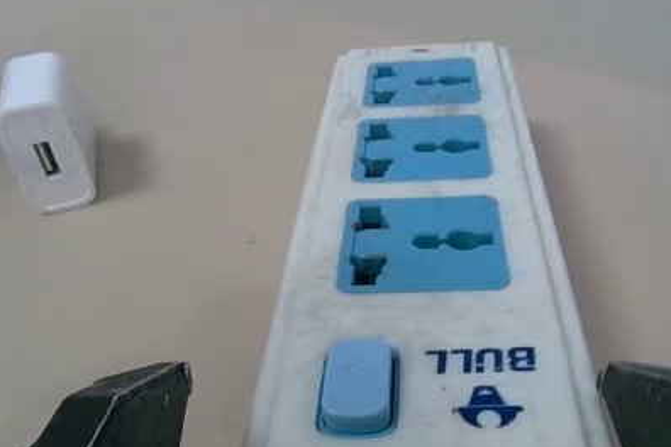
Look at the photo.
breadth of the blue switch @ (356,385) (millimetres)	13
